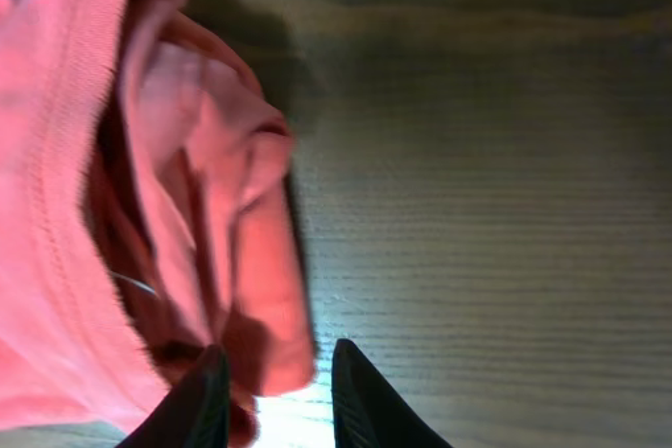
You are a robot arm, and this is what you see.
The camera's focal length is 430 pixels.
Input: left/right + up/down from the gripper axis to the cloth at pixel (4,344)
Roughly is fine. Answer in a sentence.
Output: Move the gripper 128 millimetres left and 64 millimetres down.
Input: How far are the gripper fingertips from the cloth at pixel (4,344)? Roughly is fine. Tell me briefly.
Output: Close to 166 millimetres.
